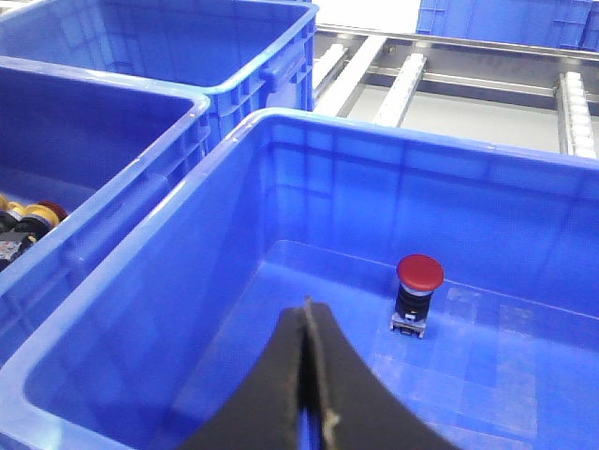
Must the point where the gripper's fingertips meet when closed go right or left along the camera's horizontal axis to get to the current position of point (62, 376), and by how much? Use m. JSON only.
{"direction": "left", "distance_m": 0.126}

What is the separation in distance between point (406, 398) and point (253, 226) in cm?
20.2

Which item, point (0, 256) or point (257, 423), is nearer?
point (257, 423)

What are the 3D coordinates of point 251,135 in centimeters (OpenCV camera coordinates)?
(-4.4, -6.9, 39.3)

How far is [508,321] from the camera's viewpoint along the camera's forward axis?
0.41 metres

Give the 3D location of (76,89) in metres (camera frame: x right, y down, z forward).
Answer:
(-0.237, -0.131, 0.483)

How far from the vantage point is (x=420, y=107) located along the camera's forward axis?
0.87 m

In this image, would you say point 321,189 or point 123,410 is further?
point 321,189

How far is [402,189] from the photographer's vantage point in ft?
1.34

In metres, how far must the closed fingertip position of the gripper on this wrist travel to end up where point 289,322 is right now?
0.02

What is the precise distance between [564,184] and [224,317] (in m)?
0.30

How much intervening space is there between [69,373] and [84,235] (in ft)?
0.34

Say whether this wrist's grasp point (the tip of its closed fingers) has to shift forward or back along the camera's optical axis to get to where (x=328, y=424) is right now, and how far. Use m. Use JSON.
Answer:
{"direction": "back", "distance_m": 0.049}

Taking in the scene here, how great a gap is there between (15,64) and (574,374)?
63.1cm

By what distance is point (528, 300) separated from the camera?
42.7 centimetres

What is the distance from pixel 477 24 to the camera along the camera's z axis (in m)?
1.04

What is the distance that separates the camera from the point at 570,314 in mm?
415

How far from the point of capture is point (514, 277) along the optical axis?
41.8cm

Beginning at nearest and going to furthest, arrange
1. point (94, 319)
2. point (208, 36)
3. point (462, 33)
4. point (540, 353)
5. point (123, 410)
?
point (94, 319)
point (123, 410)
point (540, 353)
point (208, 36)
point (462, 33)

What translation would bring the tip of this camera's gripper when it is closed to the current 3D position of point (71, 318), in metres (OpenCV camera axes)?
(-0.123, 0.022, 0.127)

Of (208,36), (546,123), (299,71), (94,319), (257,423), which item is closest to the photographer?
(257,423)

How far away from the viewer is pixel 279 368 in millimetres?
84

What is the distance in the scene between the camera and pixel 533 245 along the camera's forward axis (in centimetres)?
39.2

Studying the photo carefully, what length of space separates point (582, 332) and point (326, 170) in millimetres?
265

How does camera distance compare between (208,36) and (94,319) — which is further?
(208,36)

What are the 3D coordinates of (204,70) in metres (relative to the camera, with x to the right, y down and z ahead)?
(-0.166, -0.243, 0.774)

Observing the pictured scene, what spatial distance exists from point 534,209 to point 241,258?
256 mm
